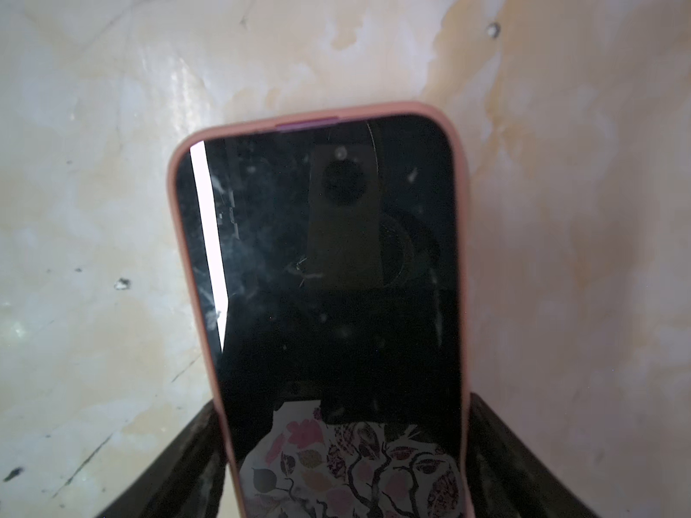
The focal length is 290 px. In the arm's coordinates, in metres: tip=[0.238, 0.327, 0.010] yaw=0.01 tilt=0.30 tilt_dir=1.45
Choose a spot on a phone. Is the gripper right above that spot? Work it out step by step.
Phone: pixel (297, 357)
Where the gripper would land: (340, 411)
Error right in the picture ≈ -0.012 m
Error up in the picture ≈ 0.023 m
Picture right, in the arm's axes = (cos(yaw), sin(yaw)) = (cos(0.01), sin(0.01)) = (1.000, 0.010)
Picture up, in the arm's axes = (-sin(yaw), cos(yaw)) = (-0.010, 1.000)
Move = error right × picture right + error up × picture up = -0.012 × (1.000, 0.010) + 0.023 × (-0.010, 1.000) = (-0.012, 0.023) m
New position = tip + move = (0.238, 0.327) + (-0.012, 0.023) = (0.226, 0.350) m
Distance to move = √((-0.012)² + 0.023²) = 0.026 m
Lined up (within 0.02 m)? 0.026 ≥ 0.02, so no
